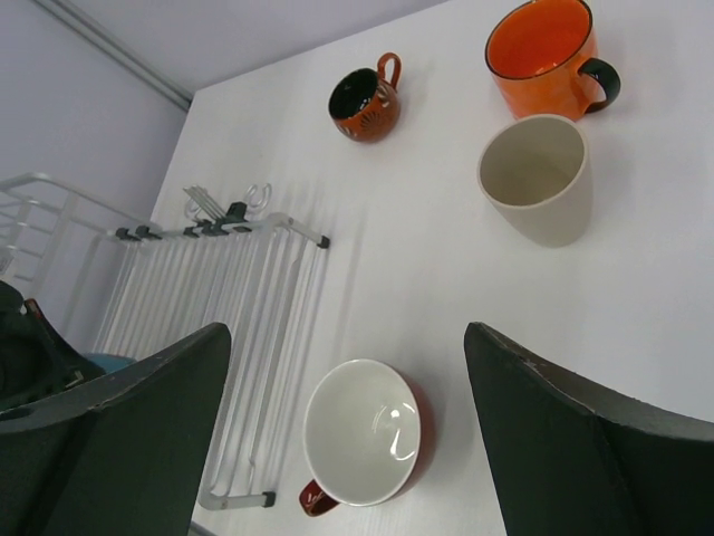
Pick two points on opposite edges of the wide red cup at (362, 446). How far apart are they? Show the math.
Real span: about 11.2 cm
Edges: (362, 359), (362, 506)
Apparent span = 506 - 359 = 147 px
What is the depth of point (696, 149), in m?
0.351
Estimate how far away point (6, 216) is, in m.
0.637
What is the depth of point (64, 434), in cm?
6.4
